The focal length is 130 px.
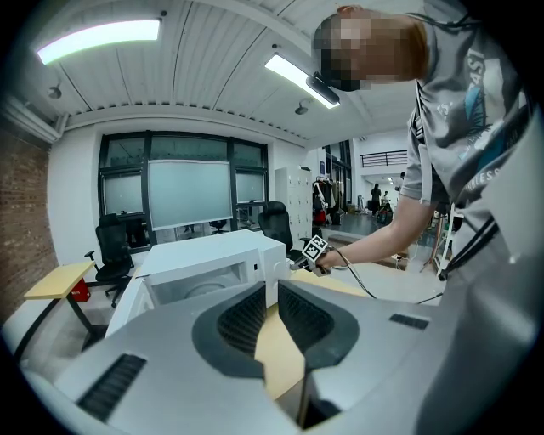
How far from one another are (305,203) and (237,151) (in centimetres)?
209.1

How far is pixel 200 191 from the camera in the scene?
7.701 ft

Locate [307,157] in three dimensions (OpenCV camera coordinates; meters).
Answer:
(1.027, -1.883, 3.672)

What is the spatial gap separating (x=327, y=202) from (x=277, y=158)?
6.803 ft

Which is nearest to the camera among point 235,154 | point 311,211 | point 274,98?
point 274,98

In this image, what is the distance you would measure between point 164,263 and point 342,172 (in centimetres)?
659.2

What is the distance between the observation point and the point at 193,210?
7.543ft

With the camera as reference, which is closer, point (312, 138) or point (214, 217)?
point (214, 217)

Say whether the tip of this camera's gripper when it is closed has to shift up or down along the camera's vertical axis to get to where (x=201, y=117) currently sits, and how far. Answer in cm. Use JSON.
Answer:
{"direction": "up", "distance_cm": 187.9}

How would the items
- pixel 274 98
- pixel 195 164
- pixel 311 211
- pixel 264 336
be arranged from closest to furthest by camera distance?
pixel 264 336 → pixel 274 98 → pixel 195 164 → pixel 311 211

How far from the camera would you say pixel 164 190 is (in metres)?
1.909

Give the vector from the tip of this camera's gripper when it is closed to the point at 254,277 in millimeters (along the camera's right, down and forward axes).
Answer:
(-75, 151, 307)

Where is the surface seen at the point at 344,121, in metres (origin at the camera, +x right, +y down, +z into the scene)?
(1.612, -2.228, 2.288)

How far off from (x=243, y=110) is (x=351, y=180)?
19.443 feet

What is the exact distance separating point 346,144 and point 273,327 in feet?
23.971

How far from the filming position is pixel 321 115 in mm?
2206

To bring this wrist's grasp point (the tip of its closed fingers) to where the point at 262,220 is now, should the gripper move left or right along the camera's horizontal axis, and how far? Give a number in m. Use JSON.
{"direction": "left", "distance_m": 0.149}

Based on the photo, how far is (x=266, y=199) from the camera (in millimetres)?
3325

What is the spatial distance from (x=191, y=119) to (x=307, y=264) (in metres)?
2.820

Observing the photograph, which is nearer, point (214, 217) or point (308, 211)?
point (214, 217)

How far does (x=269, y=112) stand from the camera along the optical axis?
7.007 ft

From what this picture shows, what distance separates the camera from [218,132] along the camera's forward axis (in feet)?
7.280

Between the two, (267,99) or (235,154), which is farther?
(235,154)

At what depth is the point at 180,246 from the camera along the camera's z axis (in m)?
0.433

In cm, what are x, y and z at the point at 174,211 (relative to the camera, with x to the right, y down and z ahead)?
(-187.9, -13.8, 206.9)

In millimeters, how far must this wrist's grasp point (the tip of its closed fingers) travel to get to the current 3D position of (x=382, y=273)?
2594

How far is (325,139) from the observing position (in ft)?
9.923
